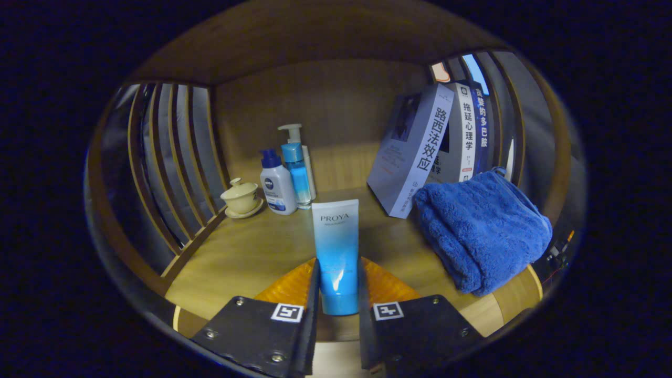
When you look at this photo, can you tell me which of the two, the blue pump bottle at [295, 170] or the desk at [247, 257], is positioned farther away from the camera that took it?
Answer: blue pump bottle
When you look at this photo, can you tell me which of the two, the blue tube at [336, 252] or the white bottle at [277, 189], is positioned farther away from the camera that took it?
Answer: white bottle
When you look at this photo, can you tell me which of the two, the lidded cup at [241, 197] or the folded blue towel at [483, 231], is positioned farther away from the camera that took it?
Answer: lidded cup
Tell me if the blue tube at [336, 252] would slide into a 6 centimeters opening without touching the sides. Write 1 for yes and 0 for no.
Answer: 1
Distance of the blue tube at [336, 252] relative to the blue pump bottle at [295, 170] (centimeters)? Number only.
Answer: 21.4
